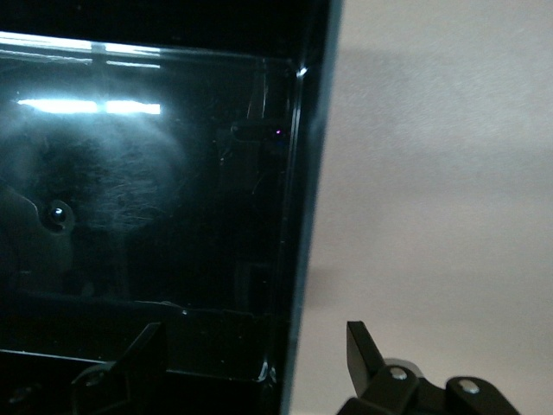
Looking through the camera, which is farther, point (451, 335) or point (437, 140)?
point (451, 335)

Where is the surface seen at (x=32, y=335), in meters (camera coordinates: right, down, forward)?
(-0.172, 0.088, 0.231)

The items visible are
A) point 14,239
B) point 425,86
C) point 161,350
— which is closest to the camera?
point 161,350

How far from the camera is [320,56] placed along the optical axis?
0.111m

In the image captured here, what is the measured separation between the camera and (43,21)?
18.2cm

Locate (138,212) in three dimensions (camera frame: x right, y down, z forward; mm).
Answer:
(-86, 2, 204)

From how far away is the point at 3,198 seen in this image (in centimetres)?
20.9

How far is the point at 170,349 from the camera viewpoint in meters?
0.233

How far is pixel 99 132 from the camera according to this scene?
7.71 inches

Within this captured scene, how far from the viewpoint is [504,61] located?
18.7 cm

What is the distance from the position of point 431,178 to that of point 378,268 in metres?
0.065

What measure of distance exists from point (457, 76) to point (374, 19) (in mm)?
58

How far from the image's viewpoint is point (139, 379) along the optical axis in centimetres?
12.1

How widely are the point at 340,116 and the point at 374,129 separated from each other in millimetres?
21

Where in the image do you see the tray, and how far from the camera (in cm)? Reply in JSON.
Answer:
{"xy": [130, 215], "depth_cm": 20.4}

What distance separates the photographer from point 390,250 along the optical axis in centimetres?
21.4

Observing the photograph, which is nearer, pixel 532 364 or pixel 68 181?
pixel 68 181

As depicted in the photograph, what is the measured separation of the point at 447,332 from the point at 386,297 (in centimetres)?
4.9
